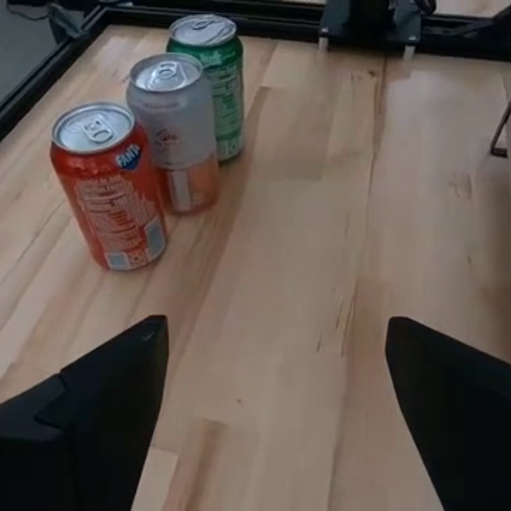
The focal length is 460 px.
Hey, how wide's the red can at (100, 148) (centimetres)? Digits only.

6.2

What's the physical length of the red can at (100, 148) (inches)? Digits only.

4.8

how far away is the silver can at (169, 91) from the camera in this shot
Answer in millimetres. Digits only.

325

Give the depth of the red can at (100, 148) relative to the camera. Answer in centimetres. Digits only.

28.5

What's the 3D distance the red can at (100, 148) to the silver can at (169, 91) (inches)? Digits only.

2.9

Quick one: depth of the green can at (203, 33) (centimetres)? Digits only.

36.8

